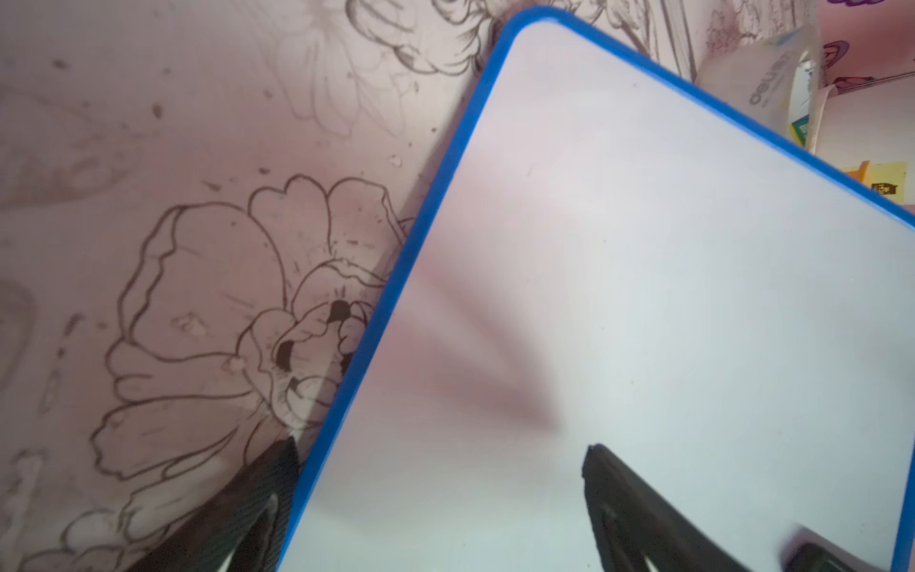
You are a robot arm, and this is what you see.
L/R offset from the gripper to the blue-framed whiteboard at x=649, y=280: Right: 0.08 m.
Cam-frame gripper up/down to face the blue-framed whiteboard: Up.
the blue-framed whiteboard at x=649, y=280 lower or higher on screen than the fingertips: Higher.
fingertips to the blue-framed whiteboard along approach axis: 0.04 m.
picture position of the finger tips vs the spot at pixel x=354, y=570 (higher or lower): Higher.
